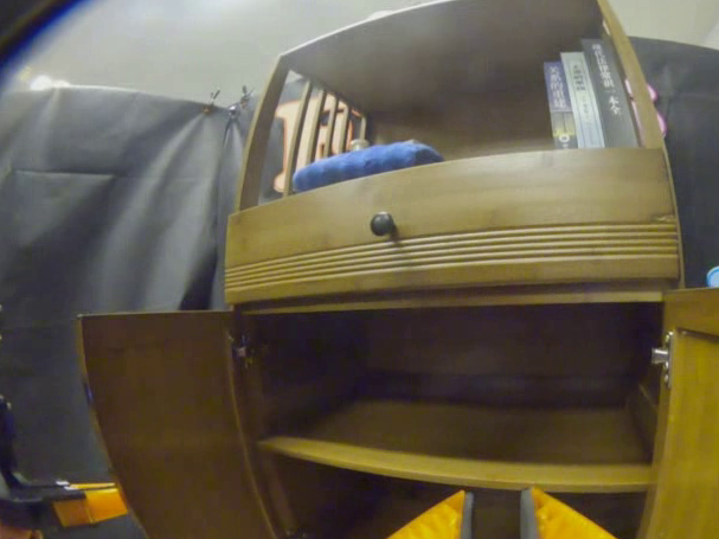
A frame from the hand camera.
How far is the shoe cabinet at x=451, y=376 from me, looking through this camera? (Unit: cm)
63.9 cm
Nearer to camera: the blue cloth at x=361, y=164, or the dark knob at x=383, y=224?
The dark knob
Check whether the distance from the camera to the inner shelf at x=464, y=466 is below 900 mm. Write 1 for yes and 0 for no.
1
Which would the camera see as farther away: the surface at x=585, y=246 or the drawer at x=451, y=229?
The drawer at x=451, y=229
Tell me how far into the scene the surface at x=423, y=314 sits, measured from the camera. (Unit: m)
0.689 m
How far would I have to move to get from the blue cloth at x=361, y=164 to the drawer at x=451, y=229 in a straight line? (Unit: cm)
16.2 cm
